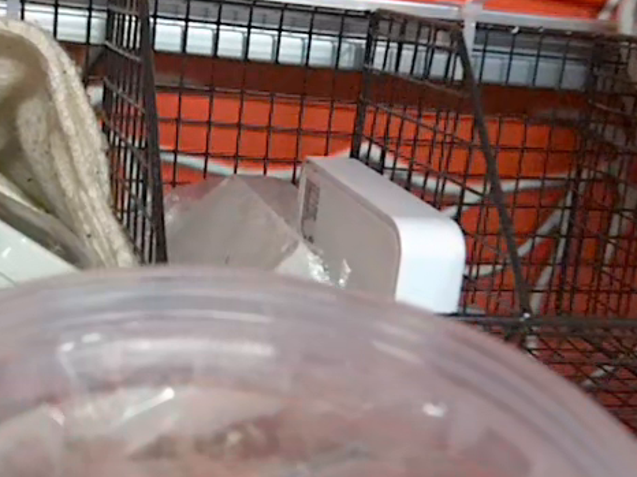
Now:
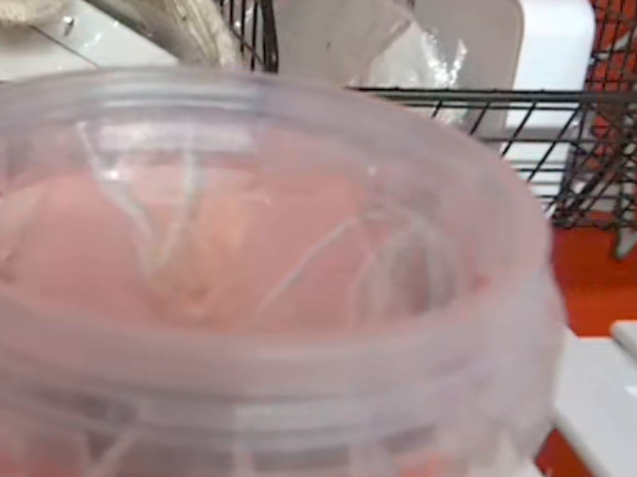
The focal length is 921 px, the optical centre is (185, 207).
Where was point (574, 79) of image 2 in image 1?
[449, 301]
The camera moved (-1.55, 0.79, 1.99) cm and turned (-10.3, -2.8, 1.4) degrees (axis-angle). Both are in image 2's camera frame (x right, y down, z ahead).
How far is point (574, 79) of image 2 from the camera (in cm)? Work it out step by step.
Same point in image 1: (449, 301)
Lens distortion: small, but non-square pixels can throw off triangulation
Estimated depth ≈ 26.8 cm
